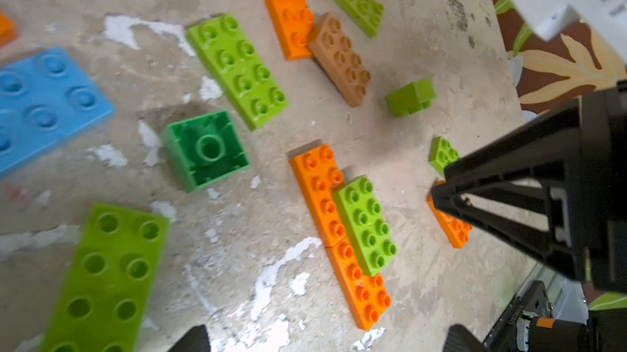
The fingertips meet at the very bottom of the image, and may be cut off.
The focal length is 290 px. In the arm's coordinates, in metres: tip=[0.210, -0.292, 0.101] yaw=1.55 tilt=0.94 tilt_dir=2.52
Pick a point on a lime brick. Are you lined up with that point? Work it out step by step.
Lime brick: pixel (109, 283)
Where the gripper would land if lowered vertically: (233, 309)
Gap right in the picture ≈ -0.059 m
Gap up in the picture ≈ 0.016 m
Picture right, in the arm's axes = (cos(yaw), sin(yaw)) = (cos(1.55), sin(1.55)) = (0.021, 1.000)
Picture up, in the arm's axes = (-sin(yaw), cos(yaw)) = (-1.000, 0.021)
Move = gap right × picture right + gap up × picture up = -0.059 × (0.021, 1.000) + 0.016 × (-1.000, 0.021) = (-0.017, -0.059) m
New position = tip + move = (0.210, -0.292) + (-0.017, -0.059) = (0.193, -0.351) m
Length of the move = √((-0.017)² + (-0.059)²) = 0.061 m
Lined up (within 0.02 m)? 0.061 ≥ 0.02, so no
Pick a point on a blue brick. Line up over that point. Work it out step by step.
Blue brick: pixel (5, 116)
Where the gripper would land if lowered vertically: (233, 309)
Gap right in the picture ≈ -0.101 m
Gap up in the picture ≈ 0.075 m
Picture right, in the arm's axes = (cos(yaw), sin(yaw)) = (cos(1.55), sin(1.55)) = (0.021, 1.000)
Picture up, in the arm's axes = (-sin(yaw), cos(yaw)) = (-1.000, 0.021)
Move = gap right × picture right + gap up × picture up = -0.101 × (0.021, 1.000) + 0.075 × (-1.000, 0.021) = (-0.077, -0.099) m
New position = tip + move = (0.210, -0.292) + (-0.077, -0.099) = (0.133, -0.391) m
Length of the move = √((-0.077)² + (-0.099)²) = 0.125 m
Lined up to begin with (within 0.02 m)? 0.125 ≥ 0.02, so no
